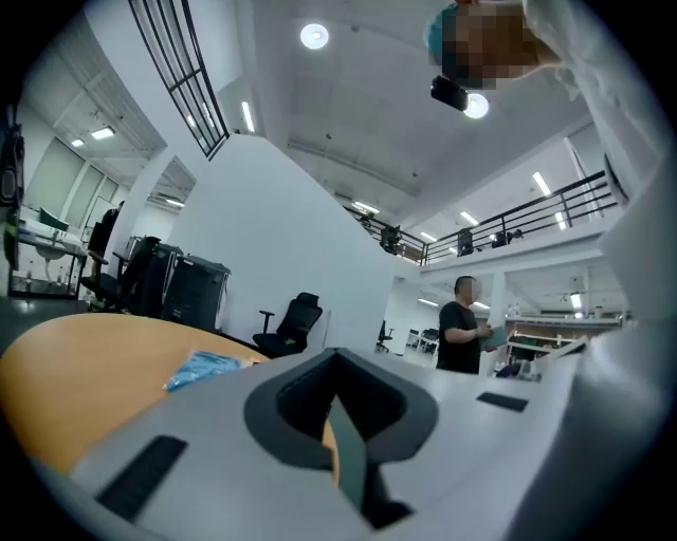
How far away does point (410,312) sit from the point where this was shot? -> roughly 5.22 metres
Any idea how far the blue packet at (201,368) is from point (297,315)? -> roughly 1.69 metres
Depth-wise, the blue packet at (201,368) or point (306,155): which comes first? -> the blue packet at (201,368)
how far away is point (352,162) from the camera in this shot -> roughly 5.05 metres
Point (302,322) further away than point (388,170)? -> no
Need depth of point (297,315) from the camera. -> roughly 2.01 metres
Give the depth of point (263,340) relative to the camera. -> roughly 1.56 metres
